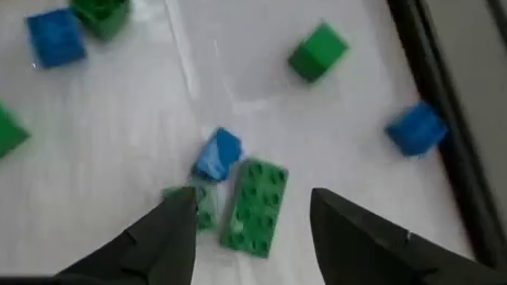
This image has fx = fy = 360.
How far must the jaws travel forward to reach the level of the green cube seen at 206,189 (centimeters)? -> About 13.0 cm along the axis.
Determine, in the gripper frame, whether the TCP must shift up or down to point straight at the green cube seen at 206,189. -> It's down in the gripper's frame.
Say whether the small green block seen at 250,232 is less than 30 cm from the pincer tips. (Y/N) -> Y
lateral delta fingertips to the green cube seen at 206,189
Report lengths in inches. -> 0.8 in left, approximately.
